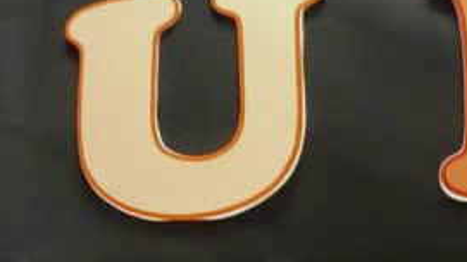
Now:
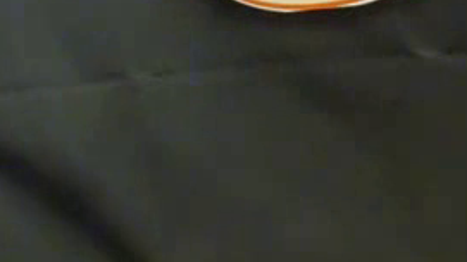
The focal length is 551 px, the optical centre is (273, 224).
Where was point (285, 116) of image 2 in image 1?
out of view
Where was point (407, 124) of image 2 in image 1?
out of view
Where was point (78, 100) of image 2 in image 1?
out of view
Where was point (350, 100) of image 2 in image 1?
out of view
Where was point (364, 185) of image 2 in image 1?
out of view
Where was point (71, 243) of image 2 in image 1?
out of view
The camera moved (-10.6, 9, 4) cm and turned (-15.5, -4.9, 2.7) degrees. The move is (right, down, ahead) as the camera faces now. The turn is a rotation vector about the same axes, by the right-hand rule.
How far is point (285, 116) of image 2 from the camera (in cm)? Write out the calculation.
Same point in image 1: out of view, so can't triangulate
Depth ≈ 61.9 cm
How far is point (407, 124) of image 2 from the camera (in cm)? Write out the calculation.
Same point in image 1: out of view, so can't triangulate
Depth ≈ 59.0 cm
